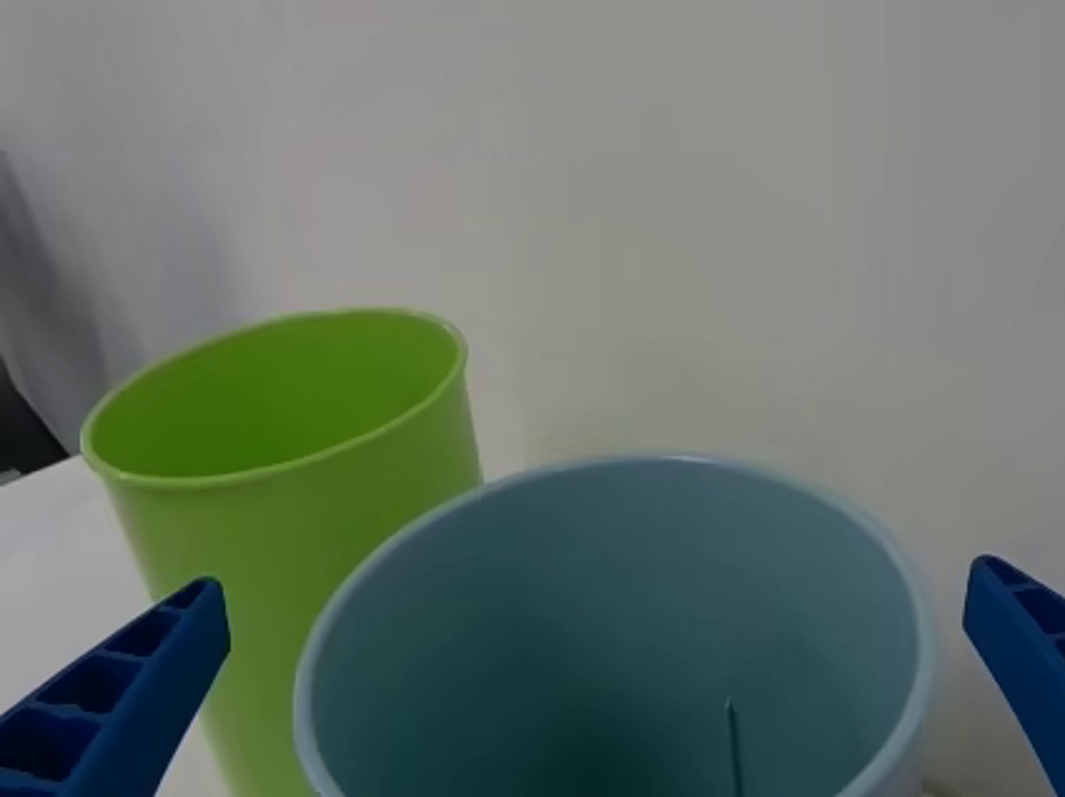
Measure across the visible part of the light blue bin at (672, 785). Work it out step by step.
Actual size ≈ 13.6 cm
Opposite edges: (311, 785), (918, 785)
Size in pixels = 918 - 311 = 607 px
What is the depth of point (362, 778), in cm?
26.9
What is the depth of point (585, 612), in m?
0.344
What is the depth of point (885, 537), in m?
0.275
